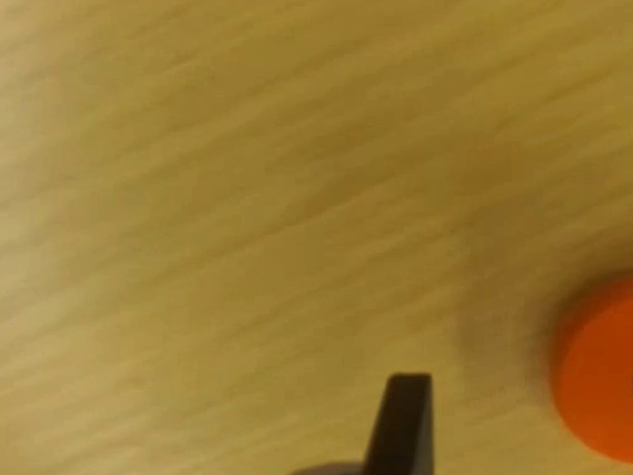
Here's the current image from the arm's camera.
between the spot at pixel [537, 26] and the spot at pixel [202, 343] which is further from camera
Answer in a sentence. The spot at pixel [202, 343] sits farther back.
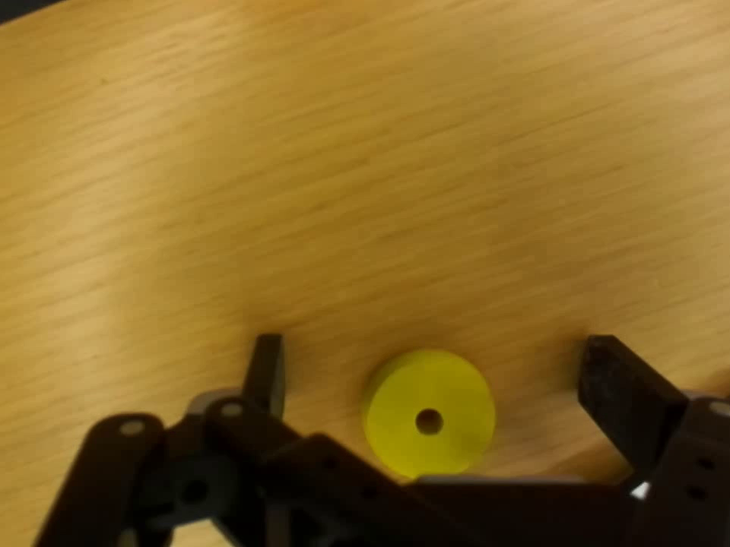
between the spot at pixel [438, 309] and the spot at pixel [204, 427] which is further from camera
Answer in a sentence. The spot at pixel [438, 309] sits farther back.
